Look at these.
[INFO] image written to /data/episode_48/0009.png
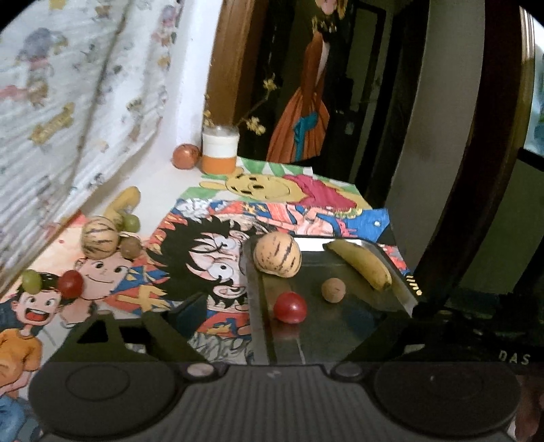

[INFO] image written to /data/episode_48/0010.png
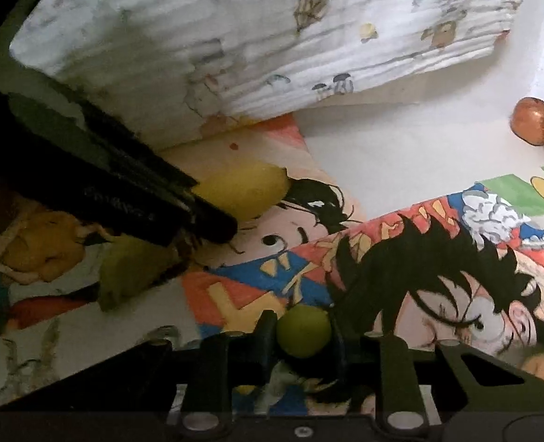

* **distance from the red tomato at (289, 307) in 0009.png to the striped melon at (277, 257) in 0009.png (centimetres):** 6.0
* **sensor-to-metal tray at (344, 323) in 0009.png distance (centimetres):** 24.7
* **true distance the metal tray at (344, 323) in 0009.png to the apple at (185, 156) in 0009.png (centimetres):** 49.1
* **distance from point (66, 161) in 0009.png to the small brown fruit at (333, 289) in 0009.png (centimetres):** 35.0
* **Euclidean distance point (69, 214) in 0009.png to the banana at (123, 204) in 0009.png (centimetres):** 9.3
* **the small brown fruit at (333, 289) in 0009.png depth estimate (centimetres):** 26.5
